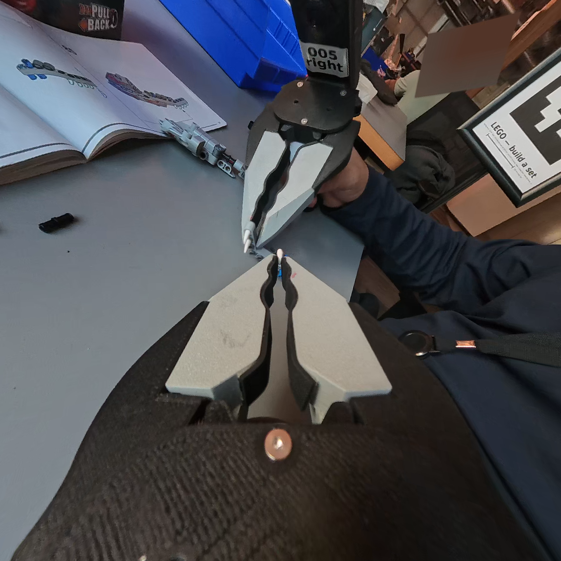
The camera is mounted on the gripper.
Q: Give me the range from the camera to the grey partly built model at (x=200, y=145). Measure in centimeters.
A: ~21.6 centimetres
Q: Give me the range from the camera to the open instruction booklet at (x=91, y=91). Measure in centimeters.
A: ~17.3 centimetres
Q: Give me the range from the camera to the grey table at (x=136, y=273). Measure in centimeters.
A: ~14.8 centimetres
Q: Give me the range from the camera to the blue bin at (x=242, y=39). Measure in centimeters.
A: ~33.7 centimetres
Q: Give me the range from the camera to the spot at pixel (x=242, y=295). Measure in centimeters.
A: ~9.9 centimetres
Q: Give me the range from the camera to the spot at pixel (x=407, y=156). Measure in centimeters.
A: ~105.9 centimetres
